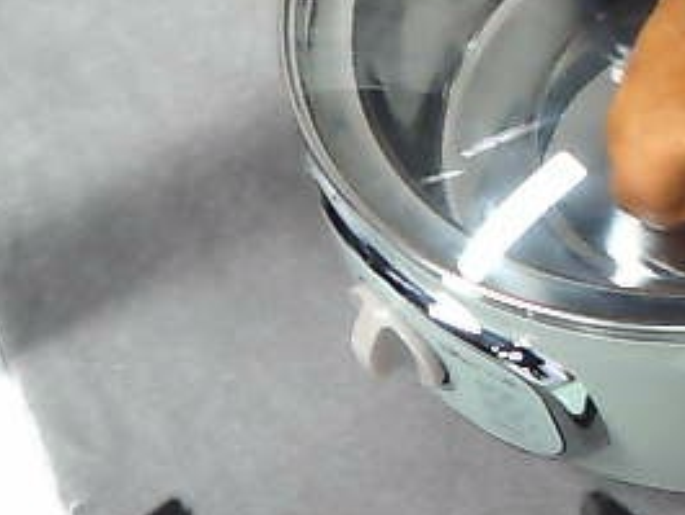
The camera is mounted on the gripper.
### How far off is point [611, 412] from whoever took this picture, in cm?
30.5

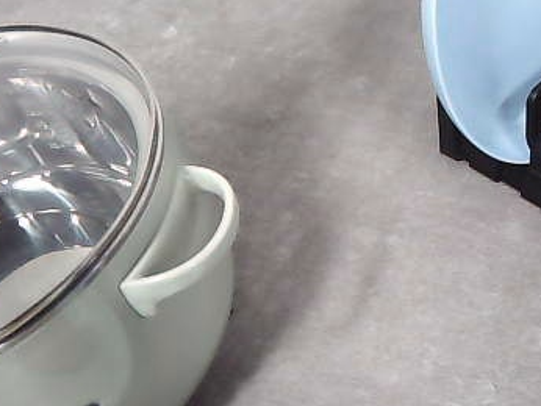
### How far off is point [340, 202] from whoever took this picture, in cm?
47.6

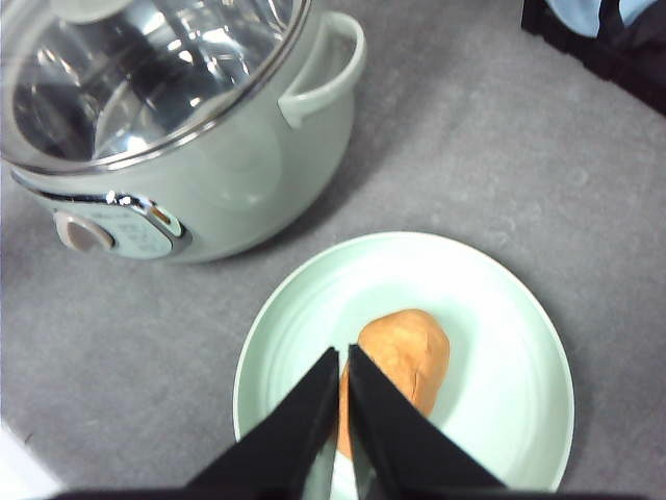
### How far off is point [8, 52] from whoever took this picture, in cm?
33.6

